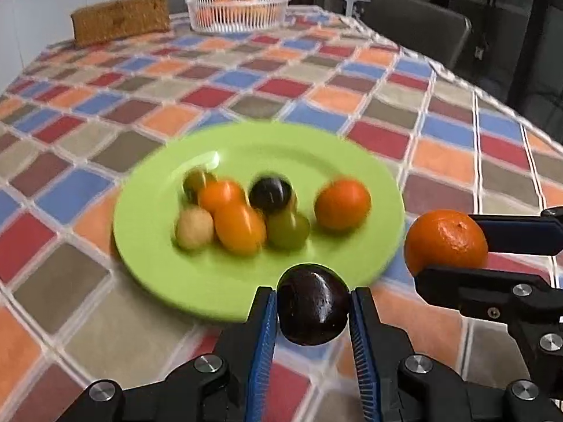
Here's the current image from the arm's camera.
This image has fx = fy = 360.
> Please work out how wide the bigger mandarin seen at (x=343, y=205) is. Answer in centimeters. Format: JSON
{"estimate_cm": 4}
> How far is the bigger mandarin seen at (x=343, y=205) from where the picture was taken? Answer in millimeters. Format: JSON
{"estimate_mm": 242}
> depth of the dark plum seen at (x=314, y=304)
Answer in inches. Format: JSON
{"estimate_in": 4}
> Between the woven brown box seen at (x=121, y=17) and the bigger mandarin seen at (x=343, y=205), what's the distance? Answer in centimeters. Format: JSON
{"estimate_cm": 81}
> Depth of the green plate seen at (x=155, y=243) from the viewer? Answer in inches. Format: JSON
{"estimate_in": 9}
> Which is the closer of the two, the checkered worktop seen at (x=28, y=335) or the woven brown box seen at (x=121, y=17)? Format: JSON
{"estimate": "checkered worktop"}
